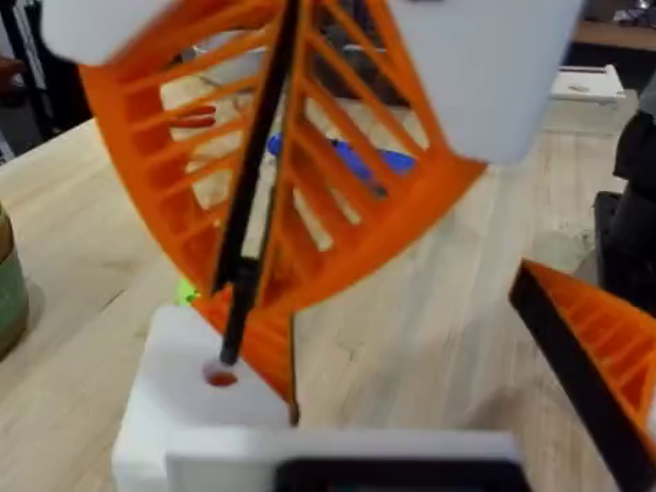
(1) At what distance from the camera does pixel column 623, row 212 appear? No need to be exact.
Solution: 18 inches.
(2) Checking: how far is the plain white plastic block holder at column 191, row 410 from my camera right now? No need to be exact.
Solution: 4 inches.
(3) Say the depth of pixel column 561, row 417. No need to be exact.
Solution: 13 inches.
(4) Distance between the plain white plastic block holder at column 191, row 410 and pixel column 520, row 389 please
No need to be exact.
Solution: 12 inches.
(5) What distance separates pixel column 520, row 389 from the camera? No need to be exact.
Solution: 14 inches.
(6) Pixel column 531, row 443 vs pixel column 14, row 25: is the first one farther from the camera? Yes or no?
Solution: No.
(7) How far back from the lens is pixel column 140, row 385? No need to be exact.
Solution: 4 inches.
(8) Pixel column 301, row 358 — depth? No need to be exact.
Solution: 15 inches.
